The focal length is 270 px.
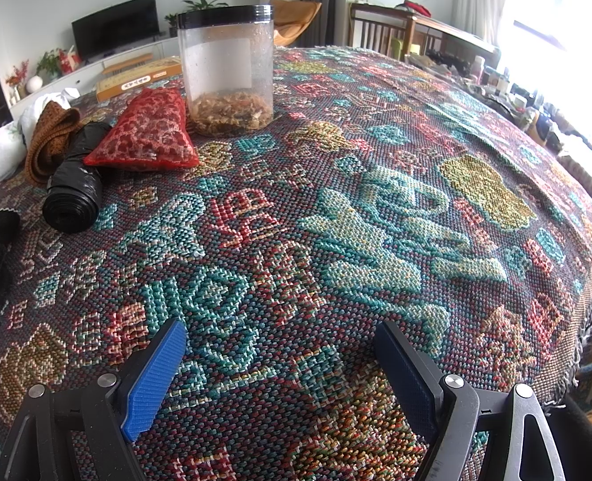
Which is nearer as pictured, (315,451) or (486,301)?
(315,451)

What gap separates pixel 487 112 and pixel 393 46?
1.841 meters

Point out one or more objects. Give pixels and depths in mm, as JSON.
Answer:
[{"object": "black lid", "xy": [226, 17], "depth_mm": 150}, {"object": "pouch", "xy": [148, 130], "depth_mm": 170}]

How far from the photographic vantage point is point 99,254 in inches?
5.43

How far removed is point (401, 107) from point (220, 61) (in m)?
0.236

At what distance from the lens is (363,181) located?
0.623ft

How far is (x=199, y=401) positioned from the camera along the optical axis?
9.3 cm

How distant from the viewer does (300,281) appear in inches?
5.29

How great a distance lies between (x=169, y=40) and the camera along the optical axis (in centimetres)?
188.9

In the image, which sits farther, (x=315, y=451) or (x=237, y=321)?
(x=237, y=321)

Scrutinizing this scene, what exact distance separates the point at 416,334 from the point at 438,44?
345.8cm

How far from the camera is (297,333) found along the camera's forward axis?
11.7 centimetres

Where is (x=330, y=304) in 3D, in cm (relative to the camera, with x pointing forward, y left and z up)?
(12.7, -1.7, -3.0)

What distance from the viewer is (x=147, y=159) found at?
17.1 centimetres

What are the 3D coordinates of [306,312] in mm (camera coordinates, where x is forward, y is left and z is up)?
(124, -5, -33)

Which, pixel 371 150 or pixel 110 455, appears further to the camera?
pixel 371 150

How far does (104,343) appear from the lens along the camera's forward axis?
103 millimetres

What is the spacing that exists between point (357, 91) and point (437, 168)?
0.188 m
